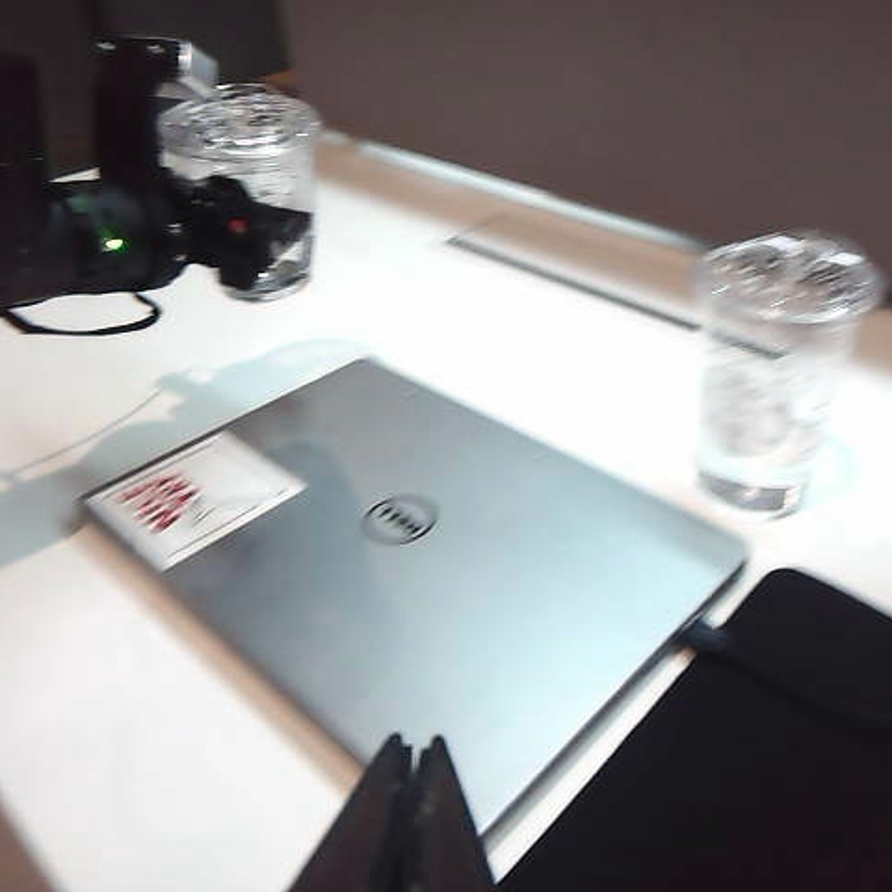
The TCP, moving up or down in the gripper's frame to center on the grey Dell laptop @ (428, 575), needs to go 8.3 in down.
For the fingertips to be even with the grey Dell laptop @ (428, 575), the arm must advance 11.1 in.
